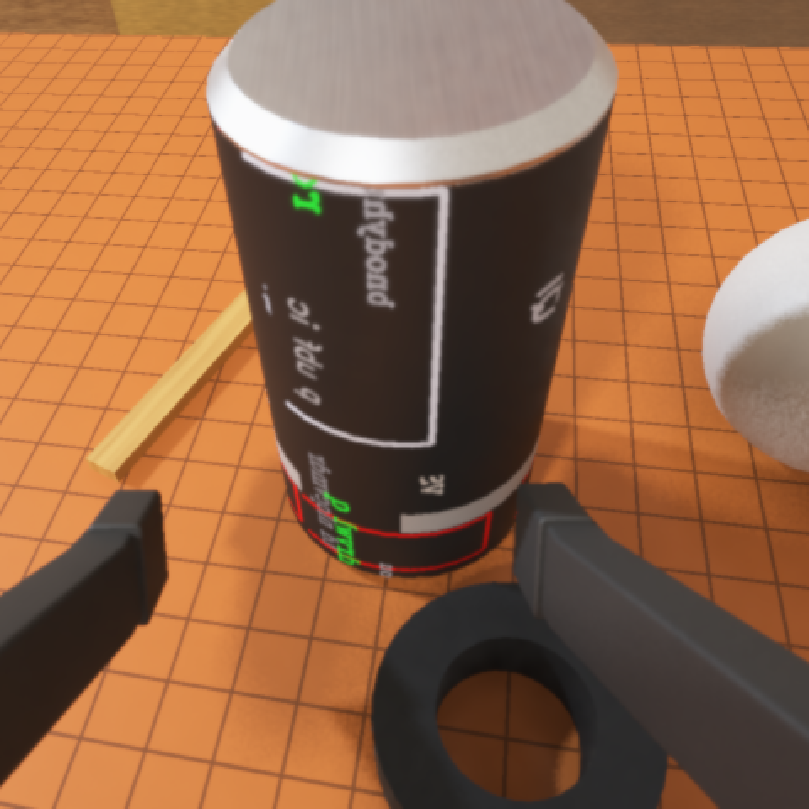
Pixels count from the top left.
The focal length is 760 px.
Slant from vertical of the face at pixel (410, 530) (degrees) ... 0 degrees
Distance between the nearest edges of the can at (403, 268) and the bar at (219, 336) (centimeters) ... 3.9 cm
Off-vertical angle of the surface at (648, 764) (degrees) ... 90 degrees
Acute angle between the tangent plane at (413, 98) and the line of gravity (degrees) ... 90 degrees
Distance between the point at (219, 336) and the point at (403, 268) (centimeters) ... 14.3 cm
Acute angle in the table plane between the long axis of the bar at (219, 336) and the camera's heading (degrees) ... 26 degrees
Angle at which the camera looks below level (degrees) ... 50 degrees
